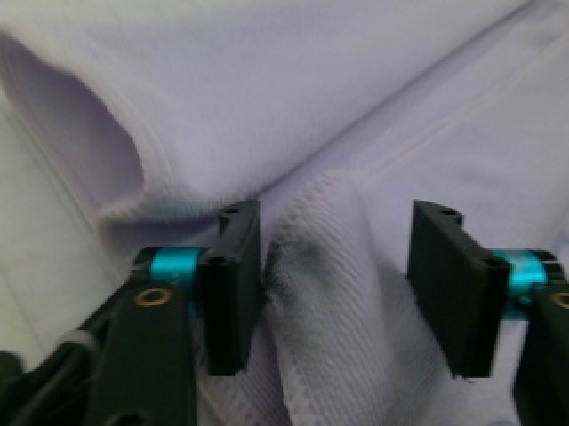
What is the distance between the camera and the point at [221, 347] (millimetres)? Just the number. 74
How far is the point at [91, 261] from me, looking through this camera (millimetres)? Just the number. 105
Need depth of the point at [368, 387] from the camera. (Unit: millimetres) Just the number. 78
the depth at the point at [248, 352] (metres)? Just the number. 0.079
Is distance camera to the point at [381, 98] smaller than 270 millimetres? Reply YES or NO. YES
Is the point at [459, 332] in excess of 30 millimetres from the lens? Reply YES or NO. YES
